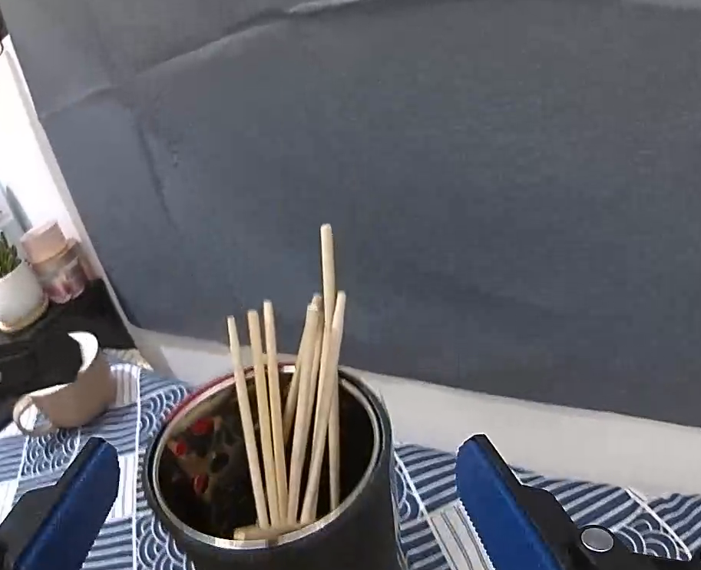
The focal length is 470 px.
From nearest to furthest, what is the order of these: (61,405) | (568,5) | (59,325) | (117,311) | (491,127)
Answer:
(568,5)
(491,127)
(61,405)
(59,325)
(117,311)

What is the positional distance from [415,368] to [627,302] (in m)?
0.193

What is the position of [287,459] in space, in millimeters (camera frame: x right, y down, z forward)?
(-29, 83, 214)

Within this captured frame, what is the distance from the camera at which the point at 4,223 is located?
1.886 feet

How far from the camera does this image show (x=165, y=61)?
1.102ft

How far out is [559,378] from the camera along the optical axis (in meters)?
0.342

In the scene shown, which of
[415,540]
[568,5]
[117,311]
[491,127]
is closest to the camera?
[568,5]

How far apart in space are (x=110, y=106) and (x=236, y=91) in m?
0.161

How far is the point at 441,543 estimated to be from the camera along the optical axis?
0.936ft

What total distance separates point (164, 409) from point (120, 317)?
0.232 m

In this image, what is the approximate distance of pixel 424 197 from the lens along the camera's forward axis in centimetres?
31.3

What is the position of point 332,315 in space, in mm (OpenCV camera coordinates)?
(-8, 13, 203)

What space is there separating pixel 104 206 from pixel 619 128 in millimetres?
506

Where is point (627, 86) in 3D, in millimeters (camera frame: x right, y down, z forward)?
(157, -110, 213)

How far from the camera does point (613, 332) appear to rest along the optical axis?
0.298 meters

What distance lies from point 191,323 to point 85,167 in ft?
0.732

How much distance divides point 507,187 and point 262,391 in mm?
191

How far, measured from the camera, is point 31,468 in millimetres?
384

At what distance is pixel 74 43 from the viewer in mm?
364

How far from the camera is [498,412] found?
1.255 feet

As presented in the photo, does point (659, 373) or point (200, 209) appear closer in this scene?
point (659, 373)

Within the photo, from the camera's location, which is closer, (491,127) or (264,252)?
(491,127)

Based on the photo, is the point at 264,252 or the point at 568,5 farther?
the point at 264,252
